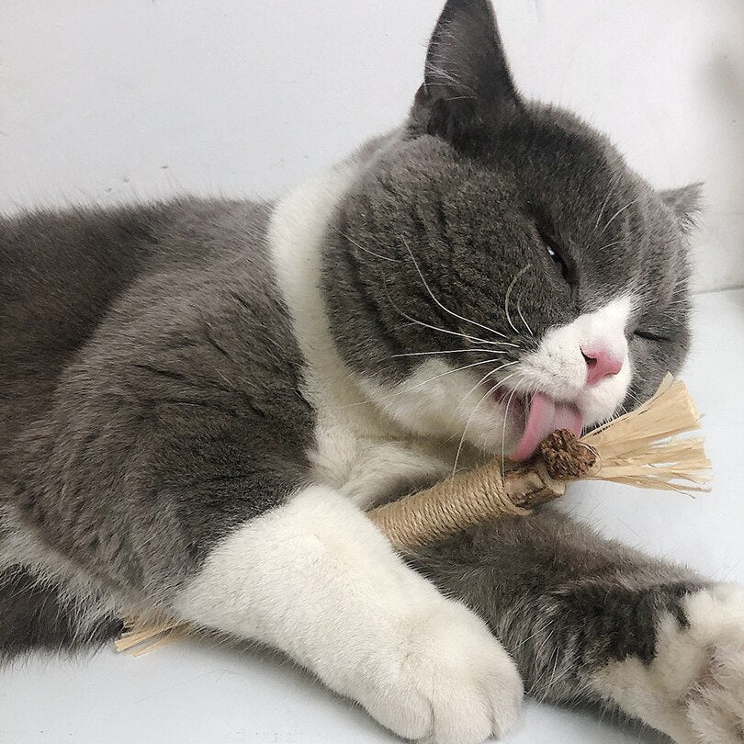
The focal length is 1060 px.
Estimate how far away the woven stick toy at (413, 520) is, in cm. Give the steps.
Opposite edges: (114, 643), (710, 471)
Physical size ~ 18.9 cm
Size in pixels = sqrt((710 - 114)**2 + (643 - 471)**2) = 620 px
Distance from the camera = focal length * physical size / size in pixels = 1060 * 18.9 / 620 = 32.3 cm
